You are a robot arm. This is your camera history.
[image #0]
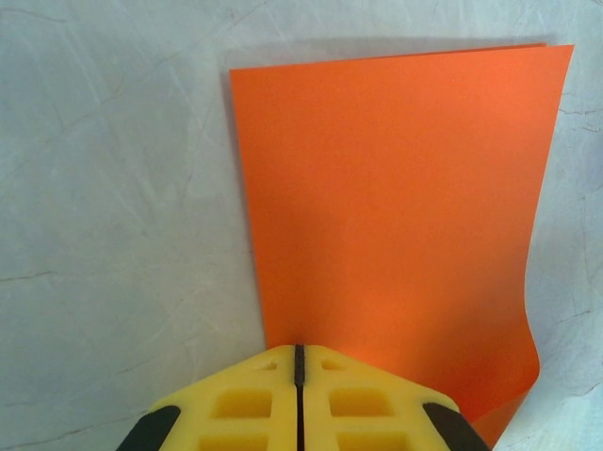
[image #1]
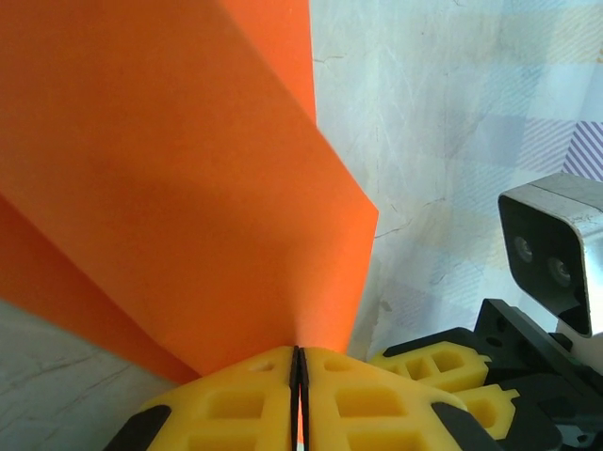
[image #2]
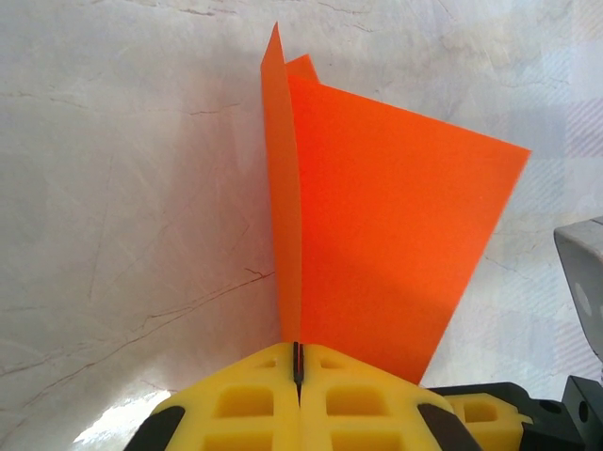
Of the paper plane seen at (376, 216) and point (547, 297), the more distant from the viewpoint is point (547, 297).
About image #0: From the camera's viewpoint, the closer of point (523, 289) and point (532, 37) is point (532, 37).
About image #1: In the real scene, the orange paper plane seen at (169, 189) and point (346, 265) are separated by 2.2 in, point to point.
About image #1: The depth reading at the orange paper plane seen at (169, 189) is 2.3 in.
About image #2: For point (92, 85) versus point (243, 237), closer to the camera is point (92, 85).
